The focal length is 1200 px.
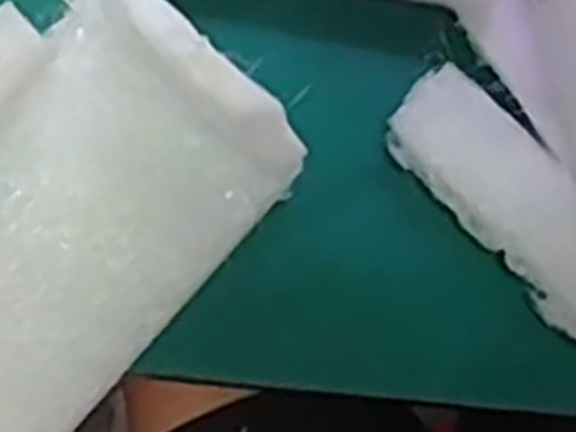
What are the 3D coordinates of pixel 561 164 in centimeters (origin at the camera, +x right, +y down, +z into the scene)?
(9.5, -1.8, 43.4)

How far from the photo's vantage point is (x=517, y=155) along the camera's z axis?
1.422 ft

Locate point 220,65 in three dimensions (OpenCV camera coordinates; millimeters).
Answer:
(-22, -49, 391)

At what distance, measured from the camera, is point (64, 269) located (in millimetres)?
406

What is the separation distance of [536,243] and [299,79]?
103 millimetres

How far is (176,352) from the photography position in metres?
0.443

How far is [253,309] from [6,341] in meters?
0.099

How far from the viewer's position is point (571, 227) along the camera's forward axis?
427 millimetres

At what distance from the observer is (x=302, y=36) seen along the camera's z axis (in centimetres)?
45.1

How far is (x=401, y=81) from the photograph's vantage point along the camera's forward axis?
451mm

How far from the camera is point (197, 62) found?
1.285 feet

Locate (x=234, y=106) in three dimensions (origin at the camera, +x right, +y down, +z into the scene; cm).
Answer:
(-1.8, -3.6, 39.1)

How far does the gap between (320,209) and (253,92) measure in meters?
0.078

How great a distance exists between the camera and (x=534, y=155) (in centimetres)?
43.4

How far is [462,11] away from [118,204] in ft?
0.483

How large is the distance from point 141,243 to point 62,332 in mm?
41

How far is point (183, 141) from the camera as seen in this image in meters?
0.416
